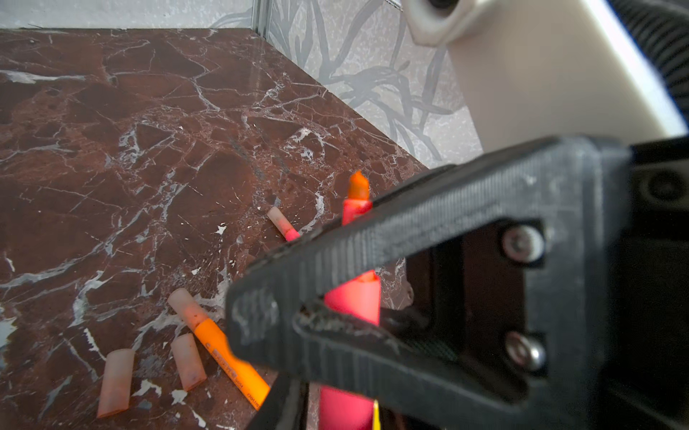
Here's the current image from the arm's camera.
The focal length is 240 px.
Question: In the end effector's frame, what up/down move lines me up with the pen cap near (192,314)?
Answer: down by 74 mm

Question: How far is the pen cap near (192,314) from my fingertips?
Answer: ~169 mm

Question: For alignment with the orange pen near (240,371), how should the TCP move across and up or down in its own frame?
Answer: left by 81 mm; down by 104 mm

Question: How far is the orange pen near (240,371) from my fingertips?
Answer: ~144 mm

